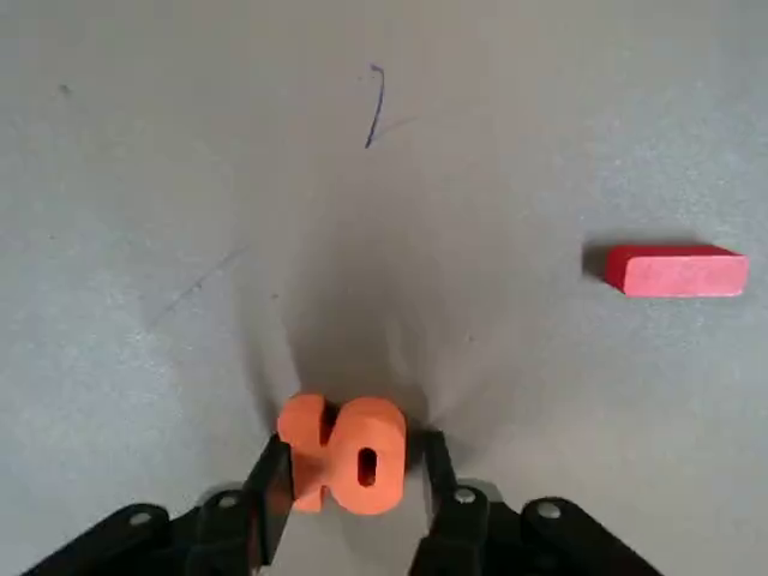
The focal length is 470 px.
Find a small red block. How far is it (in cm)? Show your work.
Position in the image: (643, 270)
Edges: (676, 246), (676, 297)
Apparent size = 297 - 246 = 51 px
Actual size: about 1.4 cm
Distance = focal length * actual size / apparent size = 470 * 1.4 / 51 = 12.9 cm
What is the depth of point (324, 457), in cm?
14.0
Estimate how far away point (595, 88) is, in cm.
12.1
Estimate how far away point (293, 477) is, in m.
0.143
